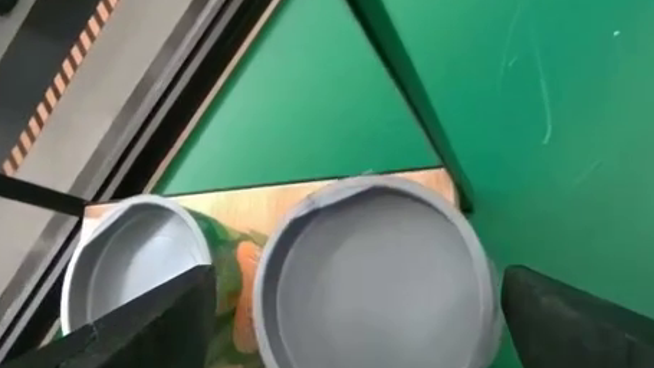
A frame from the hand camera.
The camera is separated from the point at 539,312 by 9.1 cm.
Seen from the camera, the can at 374,298 lies at a depth of 11.3 cm.
Looking through the camera, the point at 584,158 is about 20.0 cm away.
The camera sees the point at 594,40 at a depth of 21.2 cm.
From the lens, the point at 91,242 is about 16.1 cm away.
A string stretched from the point at 91,242 to the can at 374,298 would measure 10.6 cm.
